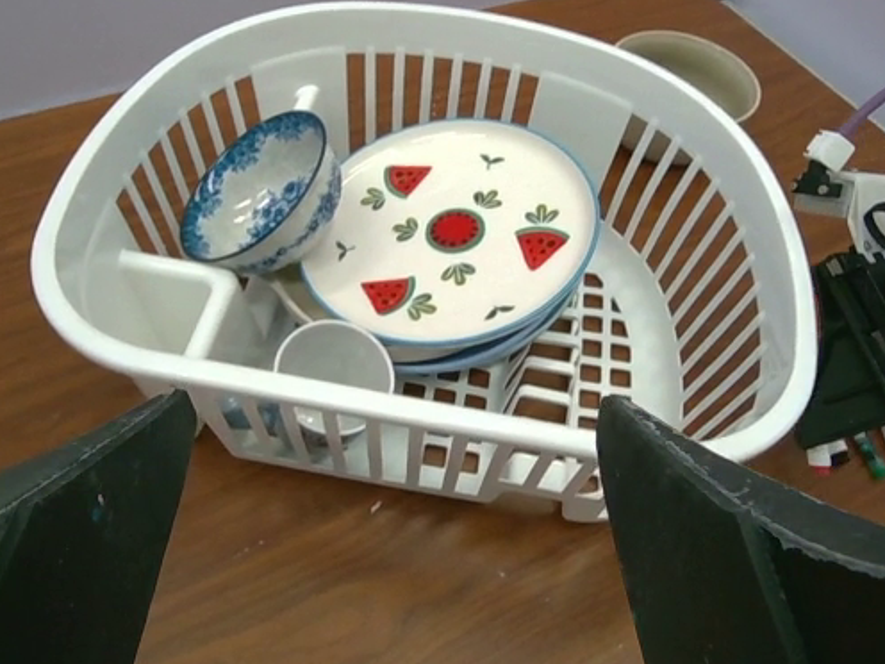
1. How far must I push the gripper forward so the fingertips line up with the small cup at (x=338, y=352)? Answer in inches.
6.6 in in the pointing direction.
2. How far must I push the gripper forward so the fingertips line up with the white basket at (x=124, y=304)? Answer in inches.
7.4 in in the pointing direction.
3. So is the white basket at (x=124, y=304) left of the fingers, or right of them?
Pretty sure it's left.
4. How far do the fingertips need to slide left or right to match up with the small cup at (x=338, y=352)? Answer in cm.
Maybe 4.5 cm to the left.
